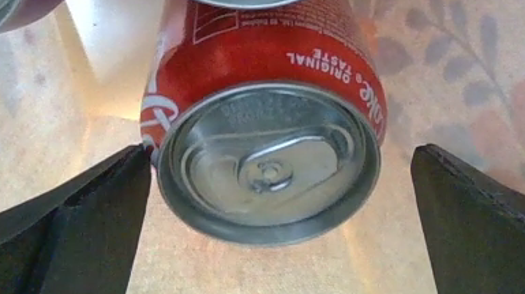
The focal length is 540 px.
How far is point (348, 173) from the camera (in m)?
0.132
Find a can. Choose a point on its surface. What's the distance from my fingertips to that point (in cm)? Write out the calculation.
Where the fingertips would meet: at (281, 153), depth ≈ 14.9 cm
Can: at (262, 113), depth ≈ 11.8 cm
Ahead = object depth - fingertip depth = 11.8 - 14.9 = -3.1 cm
Right of the fingertips ≈ -0.4 cm
Down from the fingertips ≈ -1.3 cm
Straight-line distance = √(ahead² + right² + down²) = √((-3.1)² + (-0.4)² + (-1.3)²) = 3.4 cm
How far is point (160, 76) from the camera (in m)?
0.127
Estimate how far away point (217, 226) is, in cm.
13.5
